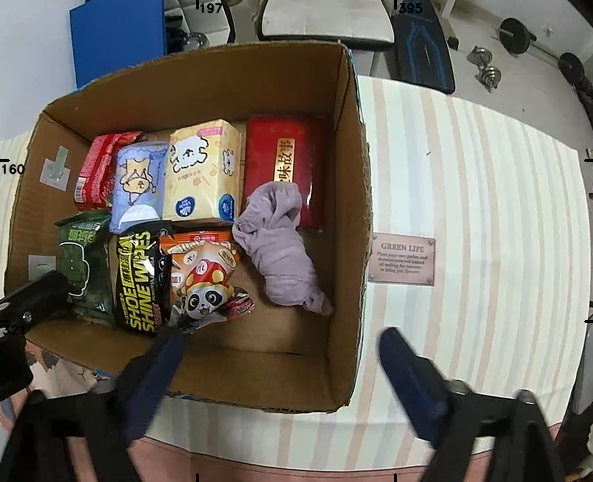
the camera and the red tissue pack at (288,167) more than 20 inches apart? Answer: no
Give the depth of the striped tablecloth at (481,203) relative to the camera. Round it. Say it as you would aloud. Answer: ten inches
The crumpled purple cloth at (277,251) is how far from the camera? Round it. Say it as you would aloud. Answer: eight inches
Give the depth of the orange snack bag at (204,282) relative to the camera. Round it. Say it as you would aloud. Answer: eight inches
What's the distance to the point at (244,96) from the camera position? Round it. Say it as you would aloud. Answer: nine inches
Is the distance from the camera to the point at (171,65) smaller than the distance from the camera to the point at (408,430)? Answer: yes
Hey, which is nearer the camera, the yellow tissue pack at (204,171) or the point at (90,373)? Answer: the yellow tissue pack at (204,171)
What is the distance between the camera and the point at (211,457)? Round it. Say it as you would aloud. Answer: nine inches
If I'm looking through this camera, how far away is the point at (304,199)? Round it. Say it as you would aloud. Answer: nine inches
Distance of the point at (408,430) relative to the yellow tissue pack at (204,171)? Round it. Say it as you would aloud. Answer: thirteen inches
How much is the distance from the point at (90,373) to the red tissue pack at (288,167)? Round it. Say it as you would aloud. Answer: fourteen inches
